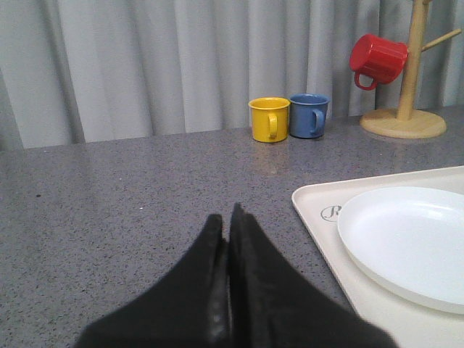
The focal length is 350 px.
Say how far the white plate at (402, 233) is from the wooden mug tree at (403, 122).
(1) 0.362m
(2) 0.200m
(1)
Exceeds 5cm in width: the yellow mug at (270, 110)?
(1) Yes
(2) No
(1)
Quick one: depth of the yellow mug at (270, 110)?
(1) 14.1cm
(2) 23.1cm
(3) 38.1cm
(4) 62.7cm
(4)
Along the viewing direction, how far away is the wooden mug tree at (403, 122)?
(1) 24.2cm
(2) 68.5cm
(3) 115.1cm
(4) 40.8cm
(2)
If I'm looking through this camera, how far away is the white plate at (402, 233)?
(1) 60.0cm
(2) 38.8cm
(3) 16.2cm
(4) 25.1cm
(2)
